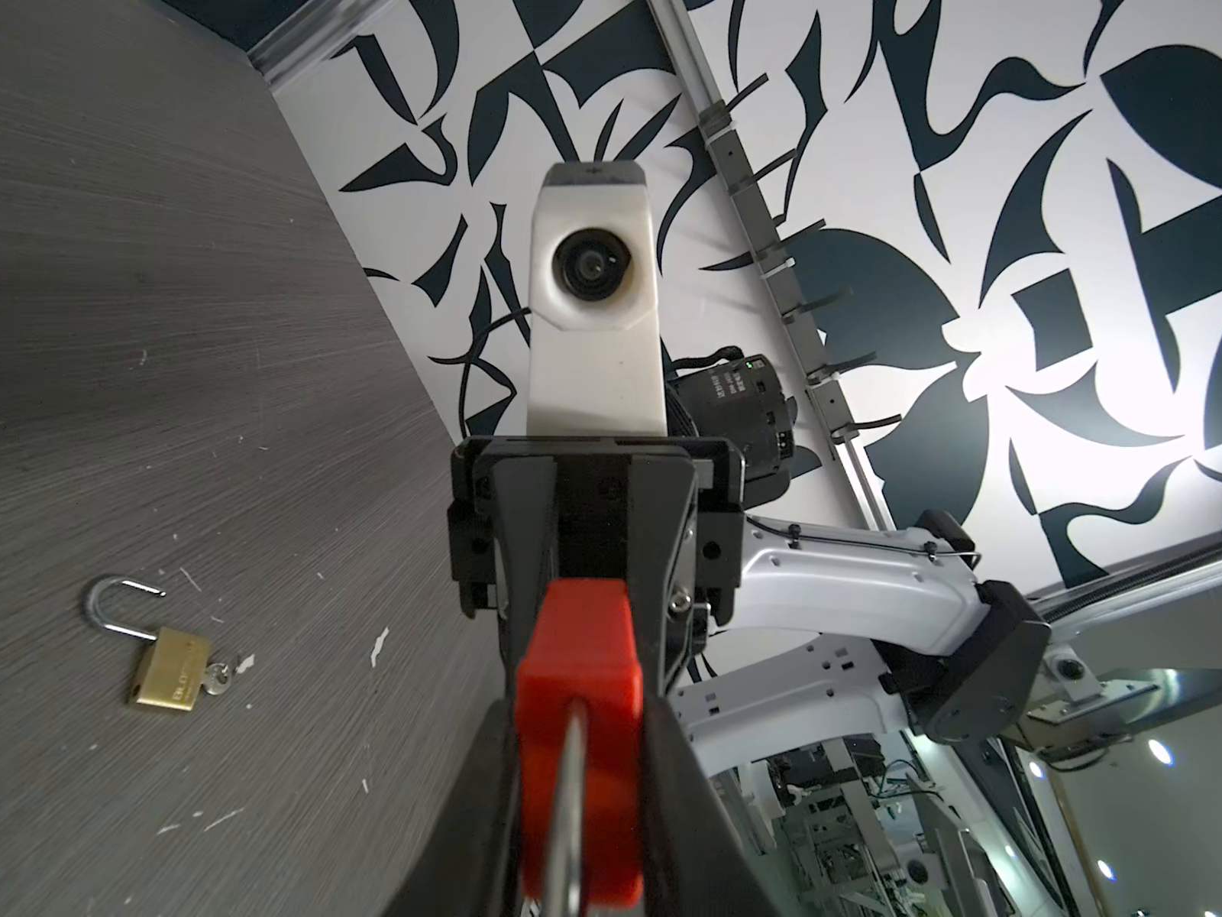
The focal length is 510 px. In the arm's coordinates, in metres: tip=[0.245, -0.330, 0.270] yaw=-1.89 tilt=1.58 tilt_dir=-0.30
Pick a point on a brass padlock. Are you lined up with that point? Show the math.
Brass padlock: pixel (172, 676)
Where the gripper would land if it went straight down: below the picture
Offset right in the picture ≈ 0.008 m
Offset up in the picture ≈ 0.125 m
Picture right, in the arm's axes = (cos(yaw), sin(yaw)) = (cos(-1.89), sin(-1.89)) = (-0.314, -0.949)
Picture up, in the arm's axes = (-sin(yaw), cos(yaw)) = (0.949, -0.314)
Move = offset right × picture right + offset up × picture up = 0.008 × (-0.314, -0.949) + 0.125 × (0.949, -0.314) = (0.116, -0.047) m
New position = tip + move = (0.245, -0.330) + (0.116, -0.047) = (0.361, -0.377) m
Distance to move = √(0.116² + (-0.047)²) = 0.125 m
Lined up (within 0.02 m)? 0.125 ≥ 0.02, so no
